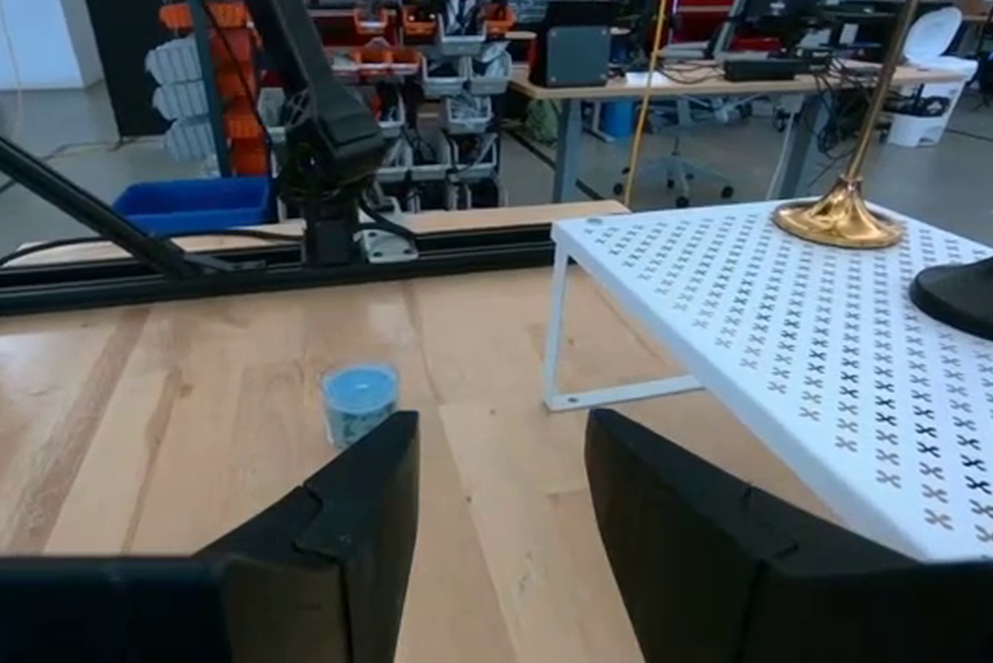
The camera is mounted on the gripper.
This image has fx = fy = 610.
Prompt: To move the black holder located at (977,296) farther from the middle of the picture, which way would it have to go, left or right?
Response: right

Prompt: Turning the picture 90 degrees anticlockwise into portrait, which half would hold the black holder located at (977,296), the top or bottom?
Response: top

Prompt: If the gripper visits the blue cup and then comes home, is the outward part of the trip rightward as seen from the wrist camera?
Response: no

